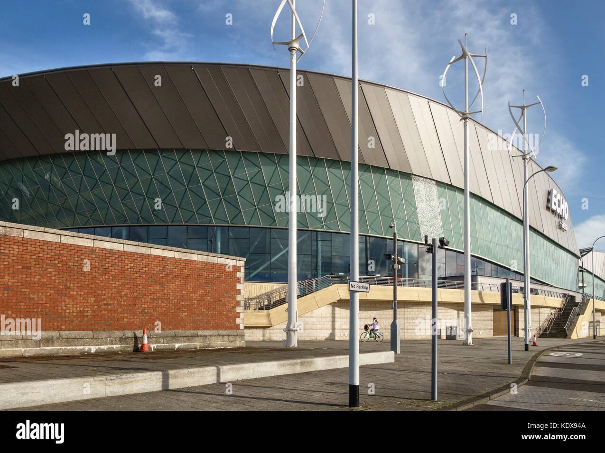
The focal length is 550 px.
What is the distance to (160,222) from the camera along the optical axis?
37190 millimetres

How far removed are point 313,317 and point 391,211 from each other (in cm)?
1262

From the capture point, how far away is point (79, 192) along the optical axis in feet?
125

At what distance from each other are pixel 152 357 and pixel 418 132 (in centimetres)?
3321

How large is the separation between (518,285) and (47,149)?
132ft

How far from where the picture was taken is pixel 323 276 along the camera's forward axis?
38.0m

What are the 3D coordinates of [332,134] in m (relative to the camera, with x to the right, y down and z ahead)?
(2.12, -6.55, 38.94)

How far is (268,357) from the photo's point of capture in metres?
15.5

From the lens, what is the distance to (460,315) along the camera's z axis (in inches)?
1627

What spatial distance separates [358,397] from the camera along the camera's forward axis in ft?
31.4

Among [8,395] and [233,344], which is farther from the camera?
[233,344]

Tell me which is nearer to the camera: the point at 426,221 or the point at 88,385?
the point at 88,385

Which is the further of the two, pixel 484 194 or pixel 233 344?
pixel 484 194

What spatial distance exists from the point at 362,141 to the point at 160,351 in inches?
1051

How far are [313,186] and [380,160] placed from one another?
19.1 ft

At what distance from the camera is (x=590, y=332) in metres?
57.6

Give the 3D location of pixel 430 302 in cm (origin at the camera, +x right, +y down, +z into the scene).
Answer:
(892, 529, 3834)

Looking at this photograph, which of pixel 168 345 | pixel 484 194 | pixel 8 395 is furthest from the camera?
pixel 484 194

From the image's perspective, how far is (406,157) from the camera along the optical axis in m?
42.4

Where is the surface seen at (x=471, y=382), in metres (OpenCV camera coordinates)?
(4.23, 3.90, 13.75)

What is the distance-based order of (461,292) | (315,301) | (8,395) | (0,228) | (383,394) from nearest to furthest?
(8,395), (383,394), (0,228), (315,301), (461,292)

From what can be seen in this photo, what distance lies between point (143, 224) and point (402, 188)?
19.5 metres
